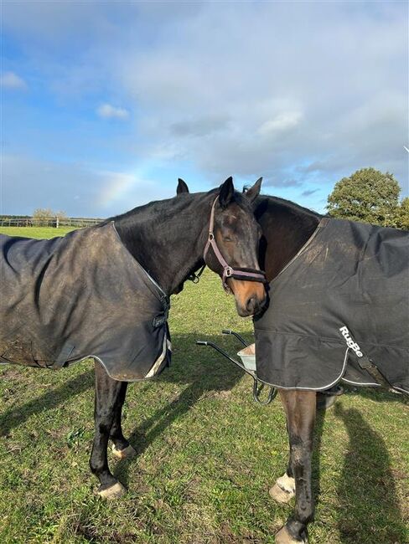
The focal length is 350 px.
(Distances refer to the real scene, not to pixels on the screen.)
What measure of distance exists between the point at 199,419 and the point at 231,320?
482cm

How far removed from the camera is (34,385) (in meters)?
5.11

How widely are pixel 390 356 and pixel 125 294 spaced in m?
2.07

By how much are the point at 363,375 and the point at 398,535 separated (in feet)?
4.34

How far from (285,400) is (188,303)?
27.1 feet

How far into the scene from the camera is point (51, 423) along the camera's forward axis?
4160 millimetres

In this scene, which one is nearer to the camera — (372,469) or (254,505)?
(254,505)

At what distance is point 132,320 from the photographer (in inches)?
113

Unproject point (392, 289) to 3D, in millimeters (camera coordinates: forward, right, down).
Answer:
(2498, 1338, 128)

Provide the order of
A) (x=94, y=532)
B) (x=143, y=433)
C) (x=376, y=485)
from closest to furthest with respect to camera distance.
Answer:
1. (x=94, y=532)
2. (x=376, y=485)
3. (x=143, y=433)

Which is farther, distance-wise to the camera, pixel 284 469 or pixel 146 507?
pixel 284 469

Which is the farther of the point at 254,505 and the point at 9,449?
the point at 9,449

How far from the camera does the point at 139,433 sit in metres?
4.04

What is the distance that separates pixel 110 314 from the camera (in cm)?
286

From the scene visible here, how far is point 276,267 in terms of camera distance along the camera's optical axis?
291cm

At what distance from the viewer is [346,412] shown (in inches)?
186

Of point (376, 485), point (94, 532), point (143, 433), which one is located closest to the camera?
point (94, 532)

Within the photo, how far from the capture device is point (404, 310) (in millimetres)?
2467

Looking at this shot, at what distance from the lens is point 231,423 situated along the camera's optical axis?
4.32 metres

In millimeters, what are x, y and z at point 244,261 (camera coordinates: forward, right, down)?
(2762, 313, -82)

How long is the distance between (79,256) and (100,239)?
0.73 feet

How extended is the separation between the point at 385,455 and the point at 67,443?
3452 mm

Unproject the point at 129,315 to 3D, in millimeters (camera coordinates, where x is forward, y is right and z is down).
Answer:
(2855, -610, 358)
